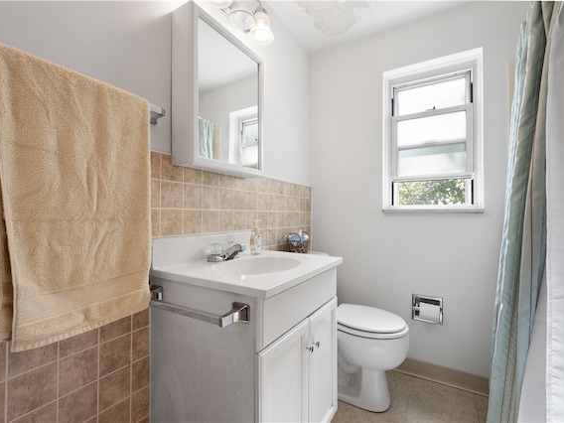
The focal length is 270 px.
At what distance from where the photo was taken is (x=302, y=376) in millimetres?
1084

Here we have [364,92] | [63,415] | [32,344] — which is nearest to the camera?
[32,344]

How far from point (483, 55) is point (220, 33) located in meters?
1.62

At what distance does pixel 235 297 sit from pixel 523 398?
1.18m

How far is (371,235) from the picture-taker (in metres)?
2.01

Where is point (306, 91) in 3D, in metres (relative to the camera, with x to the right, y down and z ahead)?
(0.20, -0.98, 2.22)

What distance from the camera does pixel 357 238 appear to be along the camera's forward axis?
2.05 meters

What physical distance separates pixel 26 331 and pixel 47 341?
6cm

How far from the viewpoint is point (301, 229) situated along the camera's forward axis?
2095mm

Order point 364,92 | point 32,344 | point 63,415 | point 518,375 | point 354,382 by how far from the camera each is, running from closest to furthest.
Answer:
point 32,344, point 63,415, point 518,375, point 354,382, point 364,92

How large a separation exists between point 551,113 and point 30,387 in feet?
6.17

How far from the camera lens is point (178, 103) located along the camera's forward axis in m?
1.13

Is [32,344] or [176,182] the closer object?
[32,344]

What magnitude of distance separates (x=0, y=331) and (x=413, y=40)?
8.22ft

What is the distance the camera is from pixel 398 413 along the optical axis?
4.95 feet

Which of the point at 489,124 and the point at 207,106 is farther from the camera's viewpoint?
the point at 489,124

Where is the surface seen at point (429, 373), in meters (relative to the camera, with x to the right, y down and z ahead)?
(0.98, 1.08, 1.82)

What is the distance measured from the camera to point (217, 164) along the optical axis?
1.20m

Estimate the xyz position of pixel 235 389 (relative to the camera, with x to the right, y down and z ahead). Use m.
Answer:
(-0.15, 0.57, 0.86)

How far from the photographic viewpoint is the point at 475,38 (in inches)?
68.5

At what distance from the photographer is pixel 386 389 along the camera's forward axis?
61.7 inches

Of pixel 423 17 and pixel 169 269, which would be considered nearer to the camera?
pixel 169 269

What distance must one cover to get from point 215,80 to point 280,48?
0.87 metres
